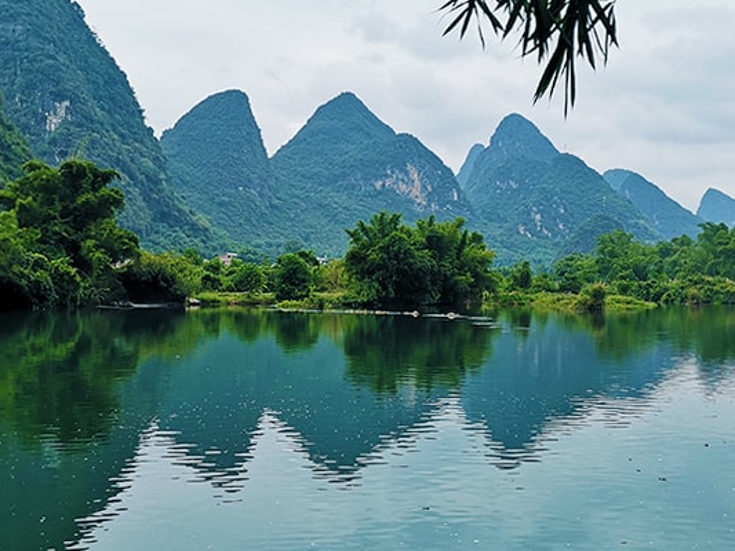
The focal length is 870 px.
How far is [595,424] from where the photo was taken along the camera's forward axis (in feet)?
36.9

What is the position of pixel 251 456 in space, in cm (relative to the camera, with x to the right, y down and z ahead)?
(-123, 194, 936)

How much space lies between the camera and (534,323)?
33041 mm

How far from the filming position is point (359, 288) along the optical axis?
41.3 metres

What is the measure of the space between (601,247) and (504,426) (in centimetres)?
6594

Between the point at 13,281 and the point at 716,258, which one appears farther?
the point at 716,258

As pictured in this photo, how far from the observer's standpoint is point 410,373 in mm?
16152

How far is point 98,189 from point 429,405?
28965 millimetres

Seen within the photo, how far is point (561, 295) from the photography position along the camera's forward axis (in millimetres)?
51747

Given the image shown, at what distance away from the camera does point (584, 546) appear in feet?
21.6

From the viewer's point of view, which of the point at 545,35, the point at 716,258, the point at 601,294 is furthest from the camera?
the point at 716,258

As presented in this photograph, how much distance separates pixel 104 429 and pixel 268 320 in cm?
2149

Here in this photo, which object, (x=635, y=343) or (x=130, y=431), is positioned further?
(x=635, y=343)

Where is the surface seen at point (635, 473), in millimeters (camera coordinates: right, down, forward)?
(2710, 2006, 8669)

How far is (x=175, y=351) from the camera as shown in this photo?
19544 mm

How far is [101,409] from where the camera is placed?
11.9 meters

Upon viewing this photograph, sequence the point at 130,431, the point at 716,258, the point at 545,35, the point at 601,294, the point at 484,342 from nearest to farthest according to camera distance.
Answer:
1. the point at 545,35
2. the point at 130,431
3. the point at 484,342
4. the point at 601,294
5. the point at 716,258

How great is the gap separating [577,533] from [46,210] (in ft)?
113

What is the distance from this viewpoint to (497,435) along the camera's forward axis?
34.6 feet

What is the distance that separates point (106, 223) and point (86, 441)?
2966 cm

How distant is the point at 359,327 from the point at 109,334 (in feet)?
26.7

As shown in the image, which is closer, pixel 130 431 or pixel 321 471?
pixel 321 471

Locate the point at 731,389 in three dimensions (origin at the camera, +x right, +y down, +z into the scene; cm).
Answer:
(625, 196, 1461)
